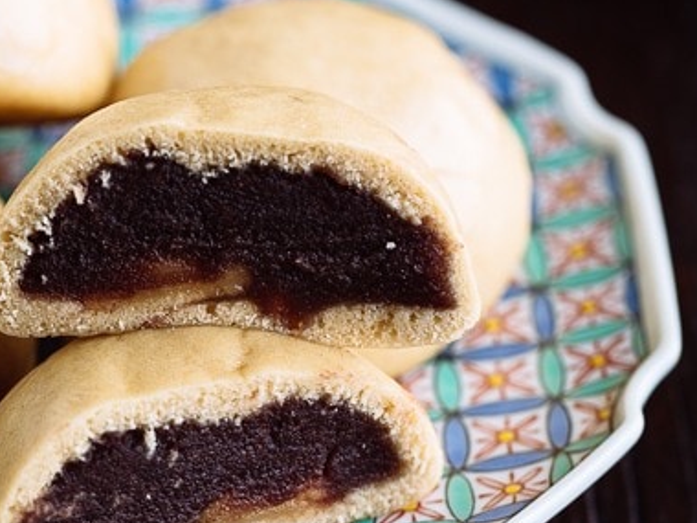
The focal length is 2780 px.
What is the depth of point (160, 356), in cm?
33.1
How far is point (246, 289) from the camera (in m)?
0.338
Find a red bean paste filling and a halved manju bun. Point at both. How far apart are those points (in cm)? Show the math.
Red bean paste filling: pixel (230, 233), depth ~ 33.4 cm
Halved manju bun: pixel (230, 224), depth ~ 33.4 cm
Gap across the image ~ 0.1 cm
Depth gap = 33.4 - 33.4 = 0.0 cm
Total distance = sqrt(gap across the image**2 + depth gap**2) = sqrt(0.1**2 + 0.0**2) = 0.1 cm
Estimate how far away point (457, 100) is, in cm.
36.8
